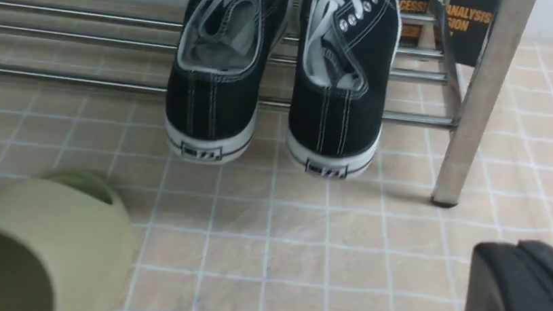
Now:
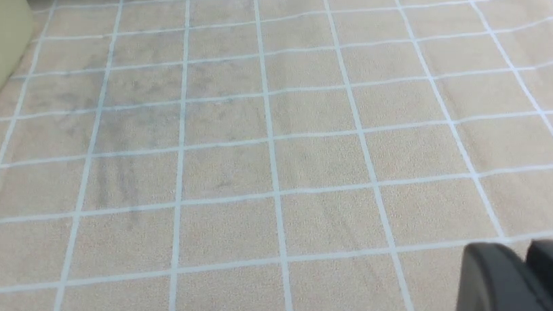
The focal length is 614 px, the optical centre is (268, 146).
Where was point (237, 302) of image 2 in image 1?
out of view
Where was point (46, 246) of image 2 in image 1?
out of view
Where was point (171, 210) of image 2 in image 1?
out of view
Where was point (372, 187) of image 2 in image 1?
out of view
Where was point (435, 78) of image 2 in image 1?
out of view
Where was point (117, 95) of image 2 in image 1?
out of view
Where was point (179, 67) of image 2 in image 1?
out of view
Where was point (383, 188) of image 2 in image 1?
out of view
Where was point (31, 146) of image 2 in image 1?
out of view
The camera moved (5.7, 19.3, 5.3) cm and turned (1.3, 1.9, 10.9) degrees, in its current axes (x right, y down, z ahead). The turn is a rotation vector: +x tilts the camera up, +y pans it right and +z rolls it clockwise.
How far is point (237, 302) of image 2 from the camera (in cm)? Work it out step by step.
Match in image 1: out of view, so can't triangulate
Depth by eye: about 25.8 cm
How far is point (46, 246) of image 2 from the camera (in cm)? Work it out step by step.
Match in image 1: out of view, so can't triangulate
Depth by eye: about 28.8 cm
